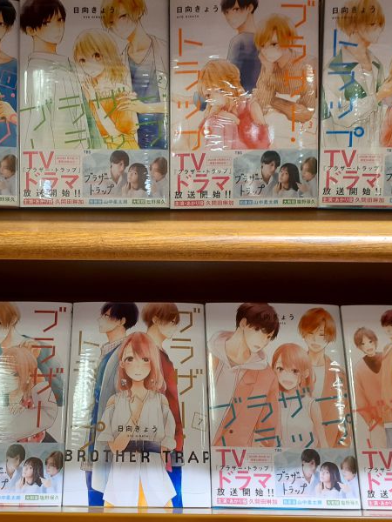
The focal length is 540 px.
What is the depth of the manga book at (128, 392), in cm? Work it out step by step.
Opposite edges: (136, 302), (136, 506)
Real span ~ 19.1 cm
Apparent span = 506 - 302 = 204 px
Distance = focal length * real span / apparent span = 540 * 19.1 / 204 = 50.6 cm
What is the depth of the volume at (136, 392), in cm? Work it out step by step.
Opposite edges: (135, 302), (135, 507)
Real span ~ 19.1 cm
Apparent span = 507 - 302 = 205 px
Distance = focal length * real span / apparent span = 540 * 19.1 / 205 = 50.3 cm
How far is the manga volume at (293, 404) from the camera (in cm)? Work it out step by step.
Opposite edges: (282, 303), (282, 508)
Real span ~ 19.1 cm
Apparent span = 508 - 303 = 205 px
Distance = focal length * real span / apparent span = 540 * 19.1 / 205 = 50.3 cm
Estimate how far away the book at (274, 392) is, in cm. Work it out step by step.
Opposite edges: (285, 303), (285, 509)
Real span ~ 19.2 cm
Apparent span = 509 - 303 = 206 px
Distance = focal length * real span / apparent span = 540 * 19.2 / 206 = 50.3 cm
